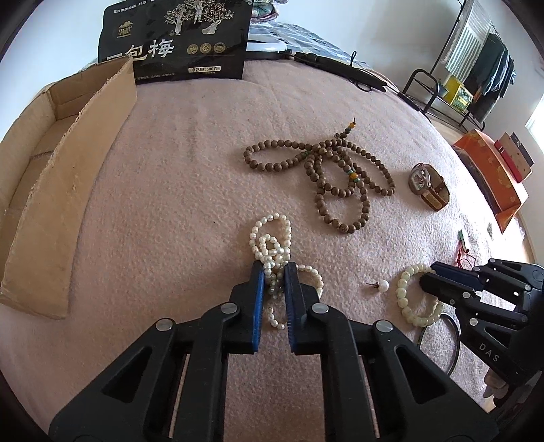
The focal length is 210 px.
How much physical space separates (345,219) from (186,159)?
0.135 meters

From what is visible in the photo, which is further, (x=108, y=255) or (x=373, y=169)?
(x=373, y=169)

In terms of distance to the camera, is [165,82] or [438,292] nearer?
[438,292]

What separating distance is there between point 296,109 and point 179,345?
25.1cm

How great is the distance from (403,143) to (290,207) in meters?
0.223

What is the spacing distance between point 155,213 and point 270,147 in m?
0.111

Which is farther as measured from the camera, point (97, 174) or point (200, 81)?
point (200, 81)

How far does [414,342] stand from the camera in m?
0.109

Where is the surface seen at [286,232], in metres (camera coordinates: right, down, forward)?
(0.009, 0.012, 0.135)

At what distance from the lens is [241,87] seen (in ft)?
0.792

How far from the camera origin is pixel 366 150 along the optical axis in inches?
8.30

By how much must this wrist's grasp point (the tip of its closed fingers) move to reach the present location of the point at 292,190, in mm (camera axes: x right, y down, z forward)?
(15, -53, 28)

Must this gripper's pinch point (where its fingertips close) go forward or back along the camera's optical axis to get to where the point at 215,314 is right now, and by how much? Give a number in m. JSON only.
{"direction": "back", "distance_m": 0.059}

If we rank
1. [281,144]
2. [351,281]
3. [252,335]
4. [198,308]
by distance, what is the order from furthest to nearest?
[281,144]
[351,281]
[198,308]
[252,335]

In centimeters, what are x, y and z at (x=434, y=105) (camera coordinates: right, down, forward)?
(182.8, -122.1, 159.0)

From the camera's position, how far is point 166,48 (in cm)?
19.6

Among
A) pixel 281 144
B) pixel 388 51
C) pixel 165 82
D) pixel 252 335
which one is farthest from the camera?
pixel 388 51

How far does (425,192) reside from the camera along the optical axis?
182 mm

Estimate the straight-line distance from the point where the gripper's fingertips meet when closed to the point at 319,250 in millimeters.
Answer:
34

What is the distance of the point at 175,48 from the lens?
0.200 m

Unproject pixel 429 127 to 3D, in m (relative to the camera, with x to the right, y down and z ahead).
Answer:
(0.344, -0.191, 0.336)

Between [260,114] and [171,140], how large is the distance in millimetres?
99

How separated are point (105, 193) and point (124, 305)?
9.0 centimetres

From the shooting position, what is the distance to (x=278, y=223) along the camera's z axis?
0.140 metres

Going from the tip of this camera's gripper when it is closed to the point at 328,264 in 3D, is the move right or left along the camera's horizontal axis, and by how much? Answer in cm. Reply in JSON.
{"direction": "right", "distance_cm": 3.7}

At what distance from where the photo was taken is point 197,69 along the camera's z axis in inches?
9.07

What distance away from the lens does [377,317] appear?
0.118m
